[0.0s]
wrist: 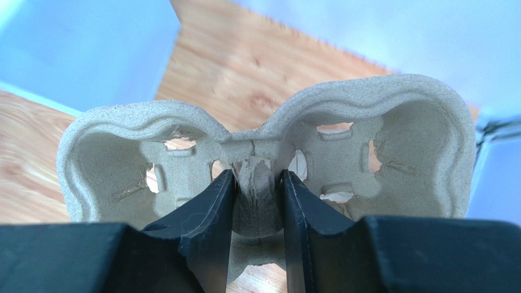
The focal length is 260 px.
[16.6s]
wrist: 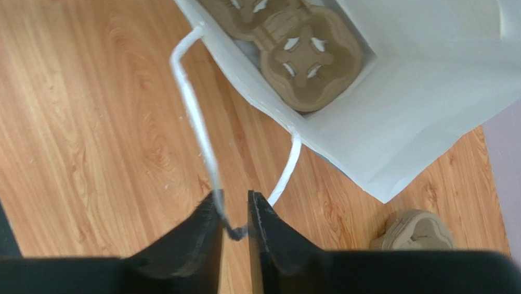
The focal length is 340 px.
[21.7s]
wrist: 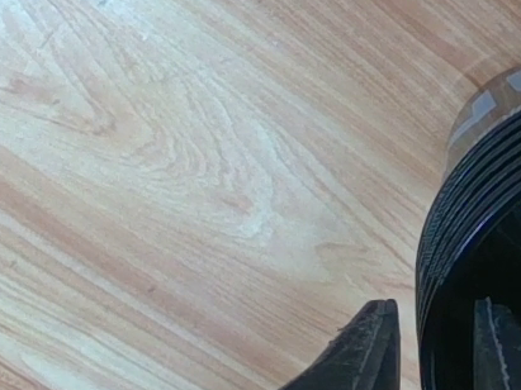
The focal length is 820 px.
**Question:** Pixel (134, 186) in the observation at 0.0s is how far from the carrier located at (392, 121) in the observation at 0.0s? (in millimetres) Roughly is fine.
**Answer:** My estimate is 155 mm.

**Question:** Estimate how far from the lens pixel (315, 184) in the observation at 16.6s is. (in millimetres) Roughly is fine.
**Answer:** Roughly 467 mm.

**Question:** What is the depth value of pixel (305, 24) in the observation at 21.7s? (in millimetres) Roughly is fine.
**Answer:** I'd estimate 257 mm.

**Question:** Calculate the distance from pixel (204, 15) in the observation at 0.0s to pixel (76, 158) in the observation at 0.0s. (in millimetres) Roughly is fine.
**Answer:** Around 423 mm.

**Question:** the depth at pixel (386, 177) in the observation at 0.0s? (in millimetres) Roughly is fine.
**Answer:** Roughly 156 mm from the viewpoint.

